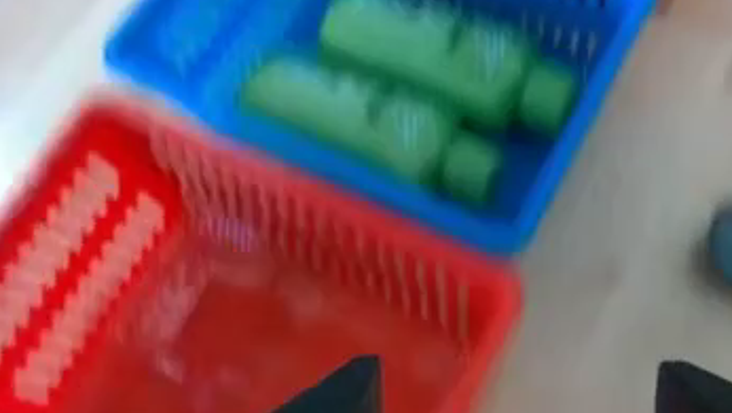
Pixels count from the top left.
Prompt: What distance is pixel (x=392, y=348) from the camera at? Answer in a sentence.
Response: Relative to the camera, pixel (x=392, y=348) sits at a depth of 9.2 inches.

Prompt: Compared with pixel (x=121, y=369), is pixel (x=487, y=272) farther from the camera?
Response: No

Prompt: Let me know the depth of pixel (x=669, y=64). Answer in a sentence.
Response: The camera sees pixel (x=669, y=64) at a depth of 10.3 inches.

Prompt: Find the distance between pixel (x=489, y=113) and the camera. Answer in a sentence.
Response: Relative to the camera, pixel (x=489, y=113) sits at a depth of 9.4 inches.

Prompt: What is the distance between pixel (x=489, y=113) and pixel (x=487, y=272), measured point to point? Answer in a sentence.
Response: Pixel (x=489, y=113) and pixel (x=487, y=272) are 3.1 inches apart.

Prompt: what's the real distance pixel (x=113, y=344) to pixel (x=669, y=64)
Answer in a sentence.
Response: Pixel (x=113, y=344) and pixel (x=669, y=64) are 9.2 inches apart.

